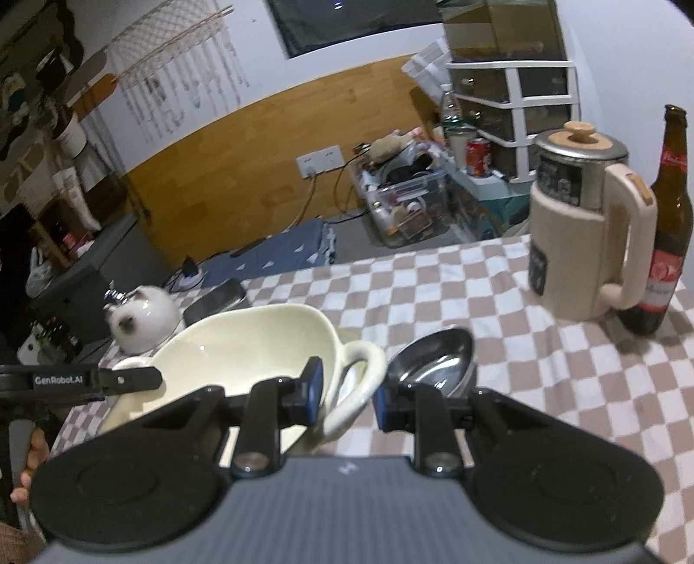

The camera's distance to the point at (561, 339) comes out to 33 centimeters.
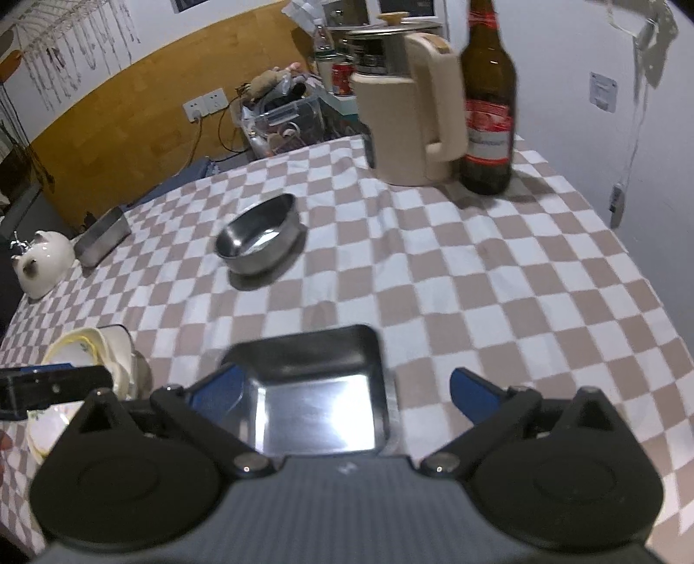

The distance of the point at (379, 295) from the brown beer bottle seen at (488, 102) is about 25 centimeters.
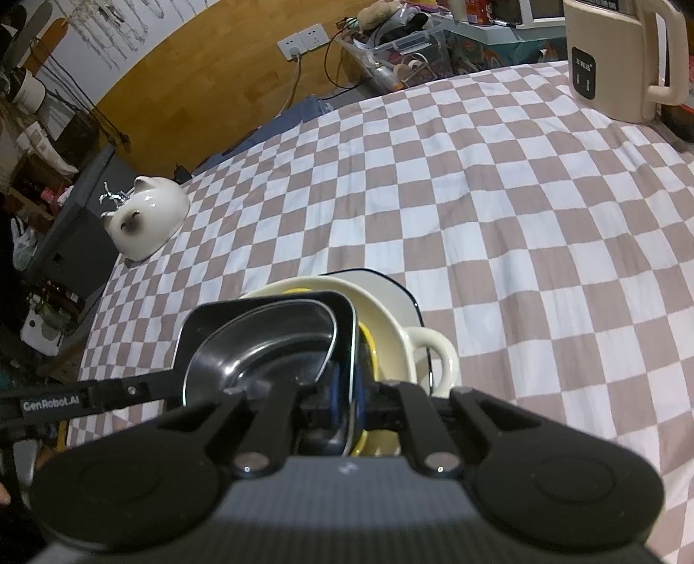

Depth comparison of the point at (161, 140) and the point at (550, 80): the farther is the point at (161, 140).
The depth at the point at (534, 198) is 27 centimeters.
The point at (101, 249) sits 92 centimeters from the camera.
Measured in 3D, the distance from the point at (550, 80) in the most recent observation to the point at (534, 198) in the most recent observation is 23 centimeters.
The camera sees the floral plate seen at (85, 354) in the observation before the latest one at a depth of 30 centimeters.
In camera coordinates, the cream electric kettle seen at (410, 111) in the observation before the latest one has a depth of 33 centimeters.
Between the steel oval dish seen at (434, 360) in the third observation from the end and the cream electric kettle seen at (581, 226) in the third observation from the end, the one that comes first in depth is the cream electric kettle.
